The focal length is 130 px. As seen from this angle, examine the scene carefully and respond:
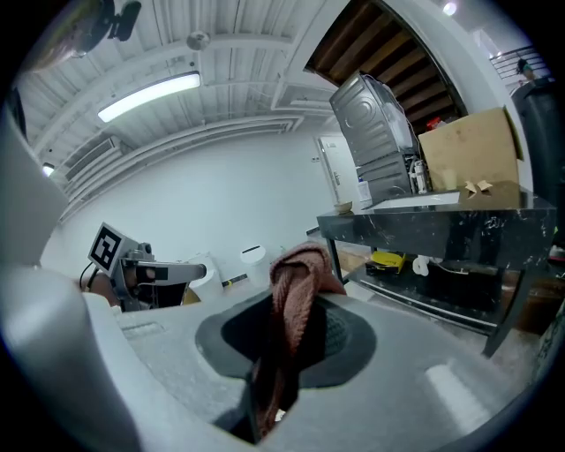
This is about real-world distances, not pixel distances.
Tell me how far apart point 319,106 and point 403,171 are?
2.288m

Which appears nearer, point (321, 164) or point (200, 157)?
point (200, 157)

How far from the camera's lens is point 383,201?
2.367 ft

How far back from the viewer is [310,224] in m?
2.749

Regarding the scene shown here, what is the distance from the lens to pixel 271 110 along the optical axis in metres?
2.020

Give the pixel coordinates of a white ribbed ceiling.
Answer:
(222, 71)

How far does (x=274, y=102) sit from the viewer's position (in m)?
1.656

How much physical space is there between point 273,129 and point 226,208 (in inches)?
71.13

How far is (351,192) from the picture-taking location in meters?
3.122

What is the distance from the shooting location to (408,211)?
1.163 feet

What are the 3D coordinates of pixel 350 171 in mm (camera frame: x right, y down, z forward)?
(1691, -1313, 3115)

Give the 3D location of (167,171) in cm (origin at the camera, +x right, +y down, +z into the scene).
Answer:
(-211.9, -91.8, 185.5)

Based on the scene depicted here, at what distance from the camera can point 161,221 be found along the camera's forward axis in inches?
72.37

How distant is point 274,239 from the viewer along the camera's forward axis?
2485 millimetres

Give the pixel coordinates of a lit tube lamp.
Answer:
[145, 94]

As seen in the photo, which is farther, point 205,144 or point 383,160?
point 205,144

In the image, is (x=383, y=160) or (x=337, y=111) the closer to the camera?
(x=383, y=160)

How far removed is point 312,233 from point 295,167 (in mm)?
1423

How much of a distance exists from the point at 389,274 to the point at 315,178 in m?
2.438
